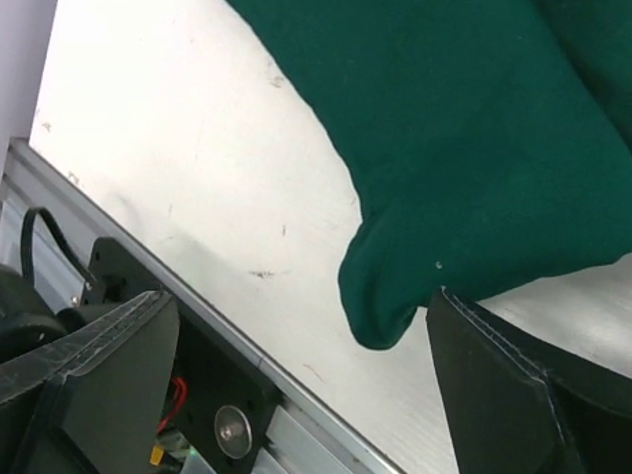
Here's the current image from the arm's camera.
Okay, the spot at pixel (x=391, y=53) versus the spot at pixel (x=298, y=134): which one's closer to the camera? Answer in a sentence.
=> It looks like the spot at pixel (x=391, y=53) is nearer.
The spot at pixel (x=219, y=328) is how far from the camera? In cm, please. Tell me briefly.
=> Maybe 32.2 centimeters.
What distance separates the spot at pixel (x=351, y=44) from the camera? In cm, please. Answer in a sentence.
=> The camera is 23.9 centimeters from the spot at pixel (x=351, y=44).
